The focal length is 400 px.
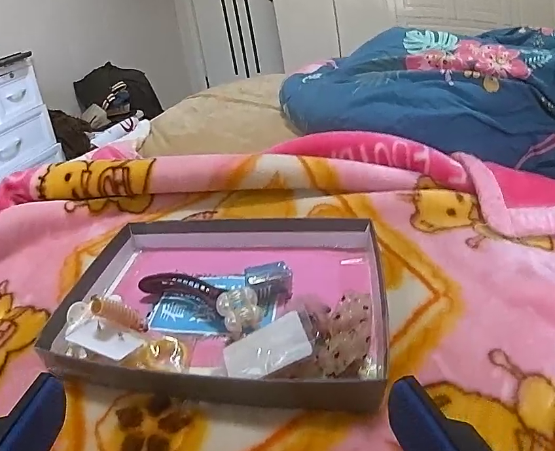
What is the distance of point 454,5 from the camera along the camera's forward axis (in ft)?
7.022

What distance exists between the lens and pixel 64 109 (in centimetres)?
202.4

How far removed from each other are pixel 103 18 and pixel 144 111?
0.823m

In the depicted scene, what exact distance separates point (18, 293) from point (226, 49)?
3.251 meters

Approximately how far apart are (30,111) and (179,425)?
5.347 feet

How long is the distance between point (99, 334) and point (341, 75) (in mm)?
641

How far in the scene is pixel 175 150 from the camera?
2.942 feet

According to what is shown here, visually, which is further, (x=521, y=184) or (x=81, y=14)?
(x=81, y=14)

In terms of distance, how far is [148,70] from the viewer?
2.831 meters

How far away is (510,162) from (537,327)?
353 millimetres

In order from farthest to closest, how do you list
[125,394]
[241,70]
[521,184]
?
[241,70], [521,184], [125,394]

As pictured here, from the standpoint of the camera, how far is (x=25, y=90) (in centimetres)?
138.3

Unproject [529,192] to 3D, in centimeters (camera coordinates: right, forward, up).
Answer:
(35.5, 48.2, 5.4)

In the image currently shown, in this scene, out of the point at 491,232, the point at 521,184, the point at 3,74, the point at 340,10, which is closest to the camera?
the point at 491,232

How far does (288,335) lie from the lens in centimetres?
29.8

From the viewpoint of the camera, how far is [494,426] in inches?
9.42

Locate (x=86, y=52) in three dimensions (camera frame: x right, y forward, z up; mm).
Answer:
(-1150, 2156, 1127)

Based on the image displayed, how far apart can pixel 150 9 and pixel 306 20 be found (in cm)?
126.5

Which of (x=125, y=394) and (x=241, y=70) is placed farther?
(x=241, y=70)

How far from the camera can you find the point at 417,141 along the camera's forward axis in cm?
58.6

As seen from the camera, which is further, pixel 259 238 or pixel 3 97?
pixel 3 97

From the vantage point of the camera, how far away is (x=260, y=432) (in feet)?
0.870

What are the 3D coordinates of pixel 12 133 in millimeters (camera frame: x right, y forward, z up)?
(-1043, 1335, 401)
